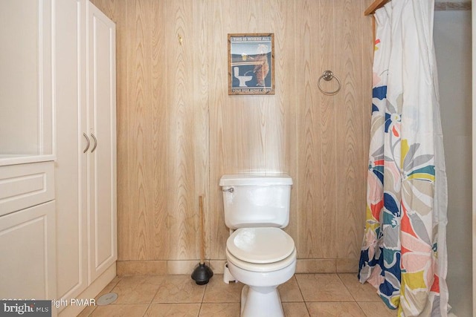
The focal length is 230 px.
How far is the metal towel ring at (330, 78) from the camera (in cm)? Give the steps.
Endpoints: (328, 70), (328, 95)
Actual span ≈ 19.8 cm
Span in pixels = 95 - 70 = 25 px
Depth = focal length × actual span / span in pixels = 230 × 19.8 / 25 = 182.2 cm
